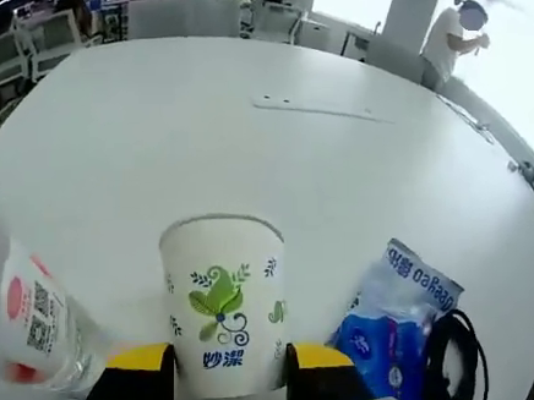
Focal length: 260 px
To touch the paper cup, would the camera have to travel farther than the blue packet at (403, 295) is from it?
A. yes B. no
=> B.
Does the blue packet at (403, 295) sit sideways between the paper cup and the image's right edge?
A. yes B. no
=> A.
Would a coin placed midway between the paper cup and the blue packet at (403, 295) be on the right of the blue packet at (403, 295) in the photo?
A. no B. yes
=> A.
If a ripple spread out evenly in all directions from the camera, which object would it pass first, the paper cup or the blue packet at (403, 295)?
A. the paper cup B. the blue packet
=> A.
